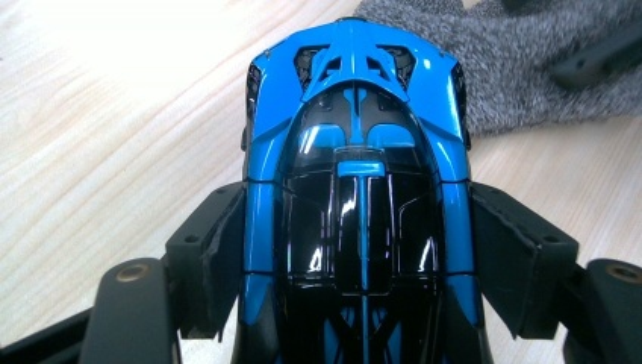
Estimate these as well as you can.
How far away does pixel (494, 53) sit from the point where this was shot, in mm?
189 millimetres.

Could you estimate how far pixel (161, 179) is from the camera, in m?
0.171 metres.

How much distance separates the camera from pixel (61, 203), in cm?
16.4 centimetres.

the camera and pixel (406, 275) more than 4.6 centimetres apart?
Yes.

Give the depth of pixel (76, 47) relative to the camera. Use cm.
19.9 centimetres.

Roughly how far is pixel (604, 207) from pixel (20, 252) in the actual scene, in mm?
301 millimetres.

